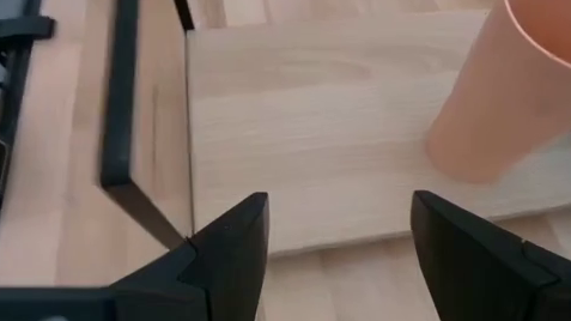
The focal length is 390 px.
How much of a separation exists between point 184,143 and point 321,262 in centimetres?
14.9

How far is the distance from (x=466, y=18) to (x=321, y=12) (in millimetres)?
145

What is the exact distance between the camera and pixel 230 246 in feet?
0.240

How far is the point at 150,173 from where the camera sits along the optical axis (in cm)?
31.6

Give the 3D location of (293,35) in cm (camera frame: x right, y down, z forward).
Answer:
(0.7, -10.8, 32.9)

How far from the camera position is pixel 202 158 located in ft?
0.899

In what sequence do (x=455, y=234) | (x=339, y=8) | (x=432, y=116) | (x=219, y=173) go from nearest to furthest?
(x=455, y=234) → (x=219, y=173) → (x=432, y=116) → (x=339, y=8)

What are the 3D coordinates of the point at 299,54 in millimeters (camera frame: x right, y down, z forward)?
(12, -89, 320)

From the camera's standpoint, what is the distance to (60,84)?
35.3 centimetres

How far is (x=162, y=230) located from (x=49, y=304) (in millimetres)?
134

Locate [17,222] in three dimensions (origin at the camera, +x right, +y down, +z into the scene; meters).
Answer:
(-0.199, 0.046, 0.296)

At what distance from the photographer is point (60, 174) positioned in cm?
31.5

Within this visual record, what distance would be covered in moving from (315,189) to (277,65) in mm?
112

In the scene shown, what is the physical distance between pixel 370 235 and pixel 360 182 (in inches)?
1.46

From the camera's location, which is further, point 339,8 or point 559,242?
point 339,8

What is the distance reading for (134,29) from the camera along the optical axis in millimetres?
147

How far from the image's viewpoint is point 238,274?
75mm

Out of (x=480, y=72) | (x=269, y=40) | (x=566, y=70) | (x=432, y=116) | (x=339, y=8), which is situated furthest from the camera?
(x=339, y=8)

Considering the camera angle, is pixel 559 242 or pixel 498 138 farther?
pixel 559 242

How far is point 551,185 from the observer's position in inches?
10.66

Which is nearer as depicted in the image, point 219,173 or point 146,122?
point 219,173

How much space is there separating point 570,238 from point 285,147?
0.237m

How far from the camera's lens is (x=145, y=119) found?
0.339 meters
